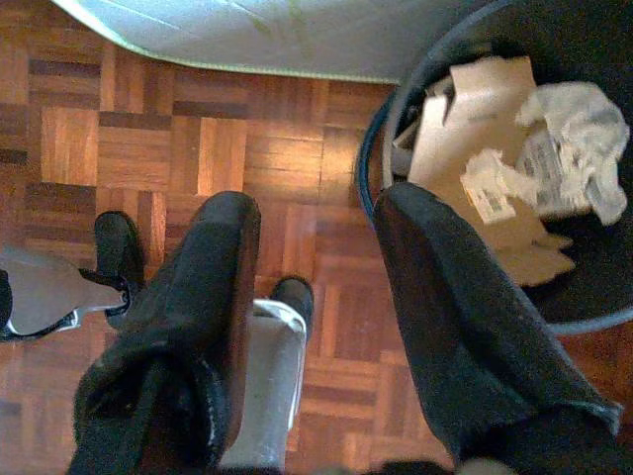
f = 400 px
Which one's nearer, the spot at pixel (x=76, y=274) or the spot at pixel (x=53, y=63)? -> the spot at pixel (x=76, y=274)
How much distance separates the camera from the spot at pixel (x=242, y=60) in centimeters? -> around 59.6 centimetres
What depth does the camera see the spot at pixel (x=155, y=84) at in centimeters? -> around 65.8 centimetres
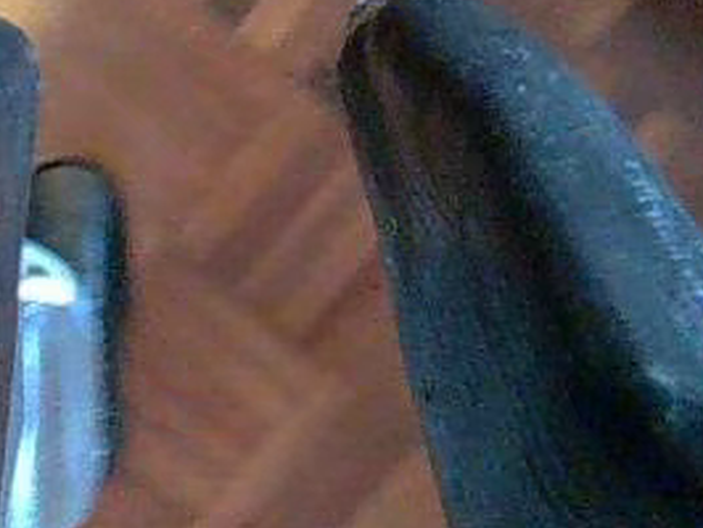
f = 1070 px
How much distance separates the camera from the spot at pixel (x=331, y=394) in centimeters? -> around 69.4 centimetres
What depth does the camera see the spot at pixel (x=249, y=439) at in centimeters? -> around 69.6 centimetres
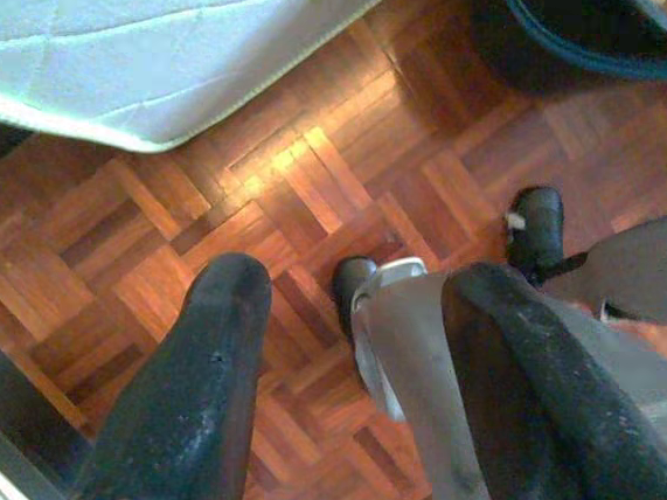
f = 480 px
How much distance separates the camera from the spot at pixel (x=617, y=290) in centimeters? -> around 41.5 centimetres
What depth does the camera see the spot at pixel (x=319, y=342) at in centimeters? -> around 67.1 centimetres
